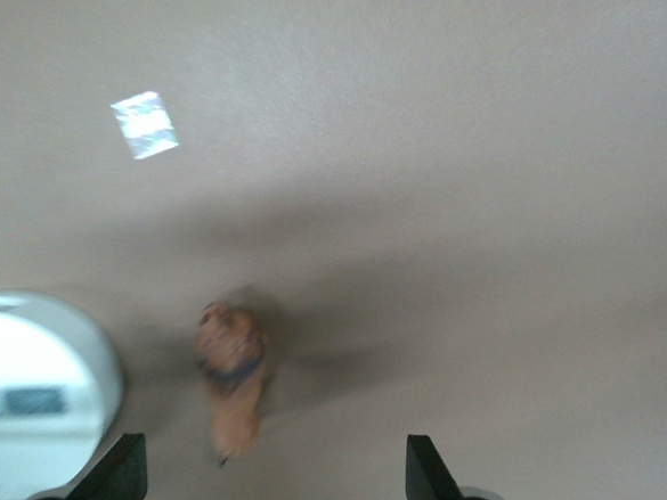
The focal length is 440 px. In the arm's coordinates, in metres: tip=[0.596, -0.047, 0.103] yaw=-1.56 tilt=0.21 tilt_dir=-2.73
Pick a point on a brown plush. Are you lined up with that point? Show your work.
Brown plush: pixel (232, 344)
Spot straight below the gripper: (272, 326)
Offset right in the image: about -0.019 m
Offset up in the image: about 0.020 m (as if seen from straight overhead; perspective puts the point's pixel below the landing spot)
Image right, in the arm's axes = (cos(yaw), sin(yaw)) = (cos(-1.56), sin(-1.56)) = (0.011, -1.000)
Image up, in the arm's axes = (-sin(yaw), cos(yaw)) = (1.000, 0.011)
Move = offset right * image right + offset up * image up = -0.019 * (0.011, -1.000) + 0.020 * (1.000, 0.011) = (0.020, 0.019) m
Target = tip + move = (0.596, -0.047) + (0.020, 0.019) = (0.616, -0.028) m
Length of the move = sqrt(0.020^2 + 0.019^2) = 0.028 m
Lined up (within 0.02 m)? 0.028 >= 0.02, so no
